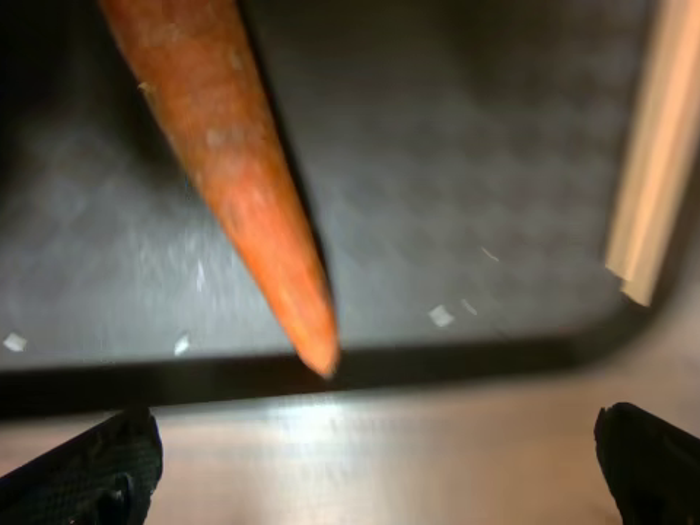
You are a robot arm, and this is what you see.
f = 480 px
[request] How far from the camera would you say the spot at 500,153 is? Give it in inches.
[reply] About 5.9 in
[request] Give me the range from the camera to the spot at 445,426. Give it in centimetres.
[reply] About 19.7 cm
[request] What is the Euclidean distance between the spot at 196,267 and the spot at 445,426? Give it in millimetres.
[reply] About 121 mm
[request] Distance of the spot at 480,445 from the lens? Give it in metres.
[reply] About 0.205 m
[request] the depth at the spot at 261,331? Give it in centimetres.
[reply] About 16.4 cm
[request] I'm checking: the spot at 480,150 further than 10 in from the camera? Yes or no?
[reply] No
